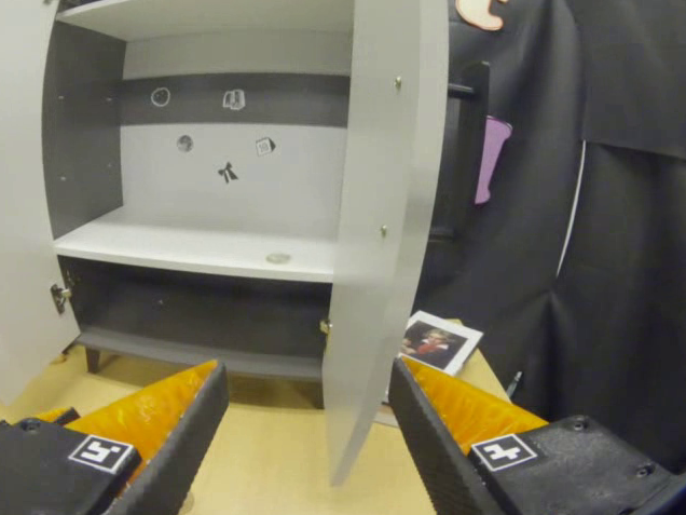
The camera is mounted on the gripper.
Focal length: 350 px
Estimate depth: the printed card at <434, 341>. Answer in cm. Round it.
around 69 cm
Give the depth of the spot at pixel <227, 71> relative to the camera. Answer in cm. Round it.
around 53 cm
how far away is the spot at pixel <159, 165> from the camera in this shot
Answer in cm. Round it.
around 61 cm
